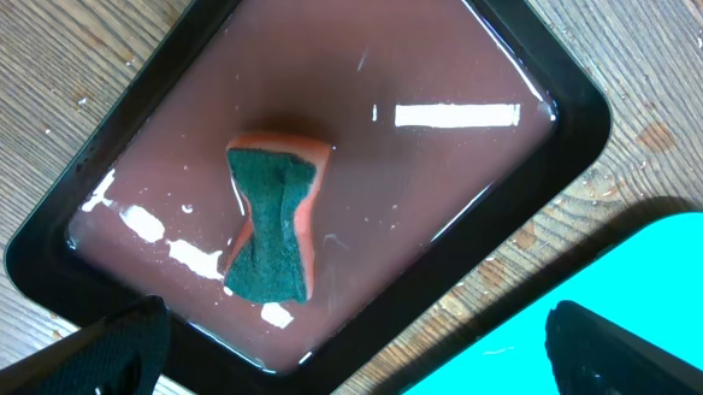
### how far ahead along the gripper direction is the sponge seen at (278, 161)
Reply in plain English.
The sponge seen at (278, 161) lies ahead of the gripper tips, along the gripper axis, by 10.7 centimeters.

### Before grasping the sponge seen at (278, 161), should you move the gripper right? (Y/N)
N

